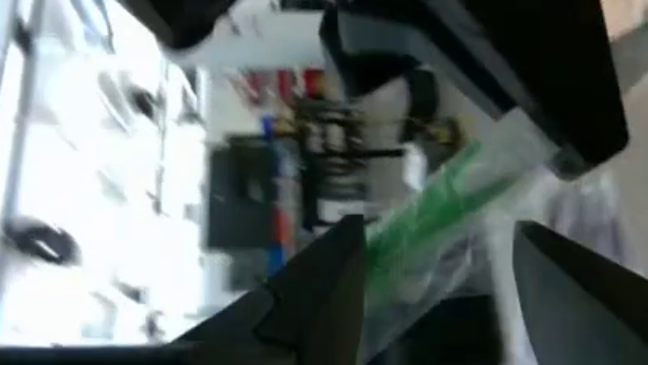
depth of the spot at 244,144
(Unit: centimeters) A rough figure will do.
~330 cm
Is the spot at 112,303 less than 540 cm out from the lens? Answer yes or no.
yes
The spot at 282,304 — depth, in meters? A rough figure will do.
~0.07 m
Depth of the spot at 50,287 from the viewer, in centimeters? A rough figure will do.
~359 cm
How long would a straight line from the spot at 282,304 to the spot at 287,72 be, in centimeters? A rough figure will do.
~532 cm
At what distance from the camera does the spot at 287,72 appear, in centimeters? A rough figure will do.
~526 cm
